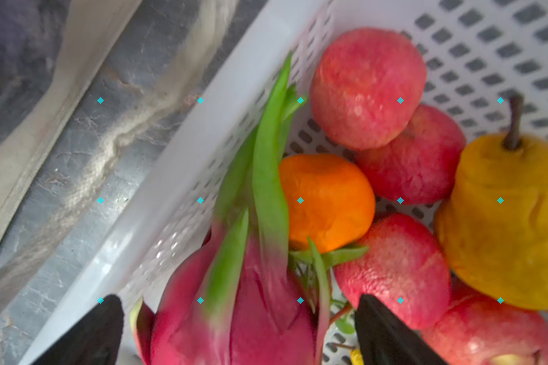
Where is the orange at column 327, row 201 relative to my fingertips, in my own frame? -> right 4.7 centimeters; up 0.9 centimeters; forward 4.9 centimeters
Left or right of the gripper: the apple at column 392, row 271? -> right
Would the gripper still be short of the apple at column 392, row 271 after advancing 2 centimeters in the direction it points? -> yes
